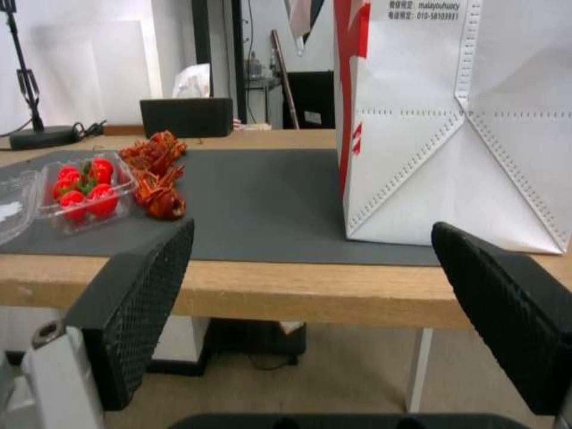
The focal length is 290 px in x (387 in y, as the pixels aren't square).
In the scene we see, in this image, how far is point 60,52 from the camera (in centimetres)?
86.0

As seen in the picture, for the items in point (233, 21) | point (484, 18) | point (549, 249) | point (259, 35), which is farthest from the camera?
point (259, 35)

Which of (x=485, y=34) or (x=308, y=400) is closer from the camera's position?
(x=485, y=34)

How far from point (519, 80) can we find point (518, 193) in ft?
0.25

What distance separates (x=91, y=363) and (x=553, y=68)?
1.070ft

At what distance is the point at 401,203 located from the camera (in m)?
0.28

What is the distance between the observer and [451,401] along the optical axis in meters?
1.18

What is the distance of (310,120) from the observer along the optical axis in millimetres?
2597

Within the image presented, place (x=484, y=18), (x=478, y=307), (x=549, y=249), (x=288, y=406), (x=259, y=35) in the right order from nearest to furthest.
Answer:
1. (x=478, y=307)
2. (x=484, y=18)
3. (x=549, y=249)
4. (x=288, y=406)
5. (x=259, y=35)

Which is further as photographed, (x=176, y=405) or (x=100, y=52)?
(x=176, y=405)

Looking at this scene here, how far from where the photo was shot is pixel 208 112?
0.78m

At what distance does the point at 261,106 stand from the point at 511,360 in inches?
73.68

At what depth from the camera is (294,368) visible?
1310mm

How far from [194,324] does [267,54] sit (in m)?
2.06

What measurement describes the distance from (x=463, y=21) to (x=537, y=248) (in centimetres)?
17.4

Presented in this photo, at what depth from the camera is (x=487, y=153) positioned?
10.16 inches

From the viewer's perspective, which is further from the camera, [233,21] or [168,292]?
[233,21]

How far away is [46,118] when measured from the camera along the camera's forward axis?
0.92 meters

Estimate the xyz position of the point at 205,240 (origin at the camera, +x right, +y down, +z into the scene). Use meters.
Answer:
(-0.088, 0.018, 0.310)

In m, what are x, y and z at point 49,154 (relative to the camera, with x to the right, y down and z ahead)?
(-0.547, -0.111, 0.658)

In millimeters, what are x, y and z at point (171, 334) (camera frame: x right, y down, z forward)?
(-478, 358, 1189)

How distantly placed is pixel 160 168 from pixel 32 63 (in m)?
0.77

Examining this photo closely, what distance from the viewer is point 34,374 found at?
61 mm
